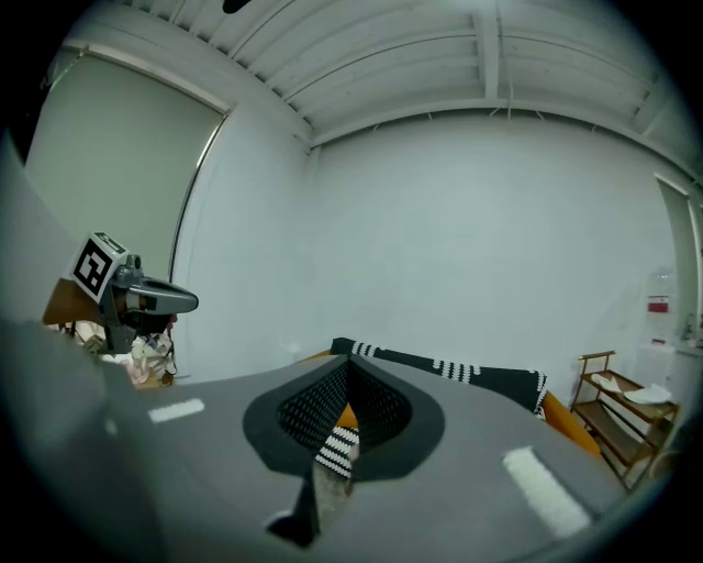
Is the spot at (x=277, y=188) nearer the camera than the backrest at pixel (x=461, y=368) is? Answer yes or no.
No

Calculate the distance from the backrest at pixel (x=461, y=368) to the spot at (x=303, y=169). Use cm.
I'd say 236.3 centimeters.

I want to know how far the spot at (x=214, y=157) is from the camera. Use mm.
931 millimeters.

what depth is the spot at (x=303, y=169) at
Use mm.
Depth: 1702 millimeters.

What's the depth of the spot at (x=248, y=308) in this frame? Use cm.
Looks like 131.4 centimeters.

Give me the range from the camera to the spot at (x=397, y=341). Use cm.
Approximately 113.8 centimeters.

